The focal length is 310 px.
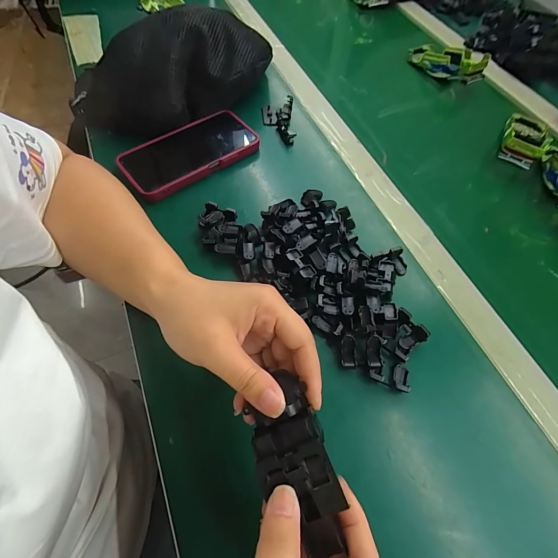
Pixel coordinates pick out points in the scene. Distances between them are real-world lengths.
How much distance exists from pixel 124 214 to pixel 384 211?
0.281 meters

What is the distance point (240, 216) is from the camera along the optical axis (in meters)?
0.358

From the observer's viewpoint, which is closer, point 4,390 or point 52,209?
point 4,390

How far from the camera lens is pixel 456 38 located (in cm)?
57.6

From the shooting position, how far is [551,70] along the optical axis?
50.2 centimetres

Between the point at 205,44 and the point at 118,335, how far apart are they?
908mm

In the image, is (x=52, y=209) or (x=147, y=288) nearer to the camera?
(x=147, y=288)

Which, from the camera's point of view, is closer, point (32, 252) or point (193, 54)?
point (32, 252)

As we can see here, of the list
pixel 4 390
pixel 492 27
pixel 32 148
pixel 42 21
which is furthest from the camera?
pixel 42 21

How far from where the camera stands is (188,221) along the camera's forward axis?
1.139 ft

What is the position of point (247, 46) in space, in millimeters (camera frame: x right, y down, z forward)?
(-43, -315, 417)

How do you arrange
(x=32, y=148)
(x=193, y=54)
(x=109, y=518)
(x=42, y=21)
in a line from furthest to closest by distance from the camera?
(x=42, y=21) > (x=193, y=54) > (x=109, y=518) > (x=32, y=148)

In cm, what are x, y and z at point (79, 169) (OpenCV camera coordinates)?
(-18.5, -10.2, 28.5)

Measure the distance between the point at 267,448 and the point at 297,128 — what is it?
0.399 metres

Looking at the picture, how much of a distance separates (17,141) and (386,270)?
32.3 centimetres

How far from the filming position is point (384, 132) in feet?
1.454

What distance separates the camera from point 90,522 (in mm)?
275

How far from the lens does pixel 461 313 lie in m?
0.309

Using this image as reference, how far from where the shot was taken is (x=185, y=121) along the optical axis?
1.307ft

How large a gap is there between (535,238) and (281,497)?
0.456 metres

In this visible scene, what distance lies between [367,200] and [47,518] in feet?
1.296

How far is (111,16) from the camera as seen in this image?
59.6 centimetres

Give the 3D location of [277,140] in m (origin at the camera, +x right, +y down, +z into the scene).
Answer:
(-0.002, -0.192, 0.428)
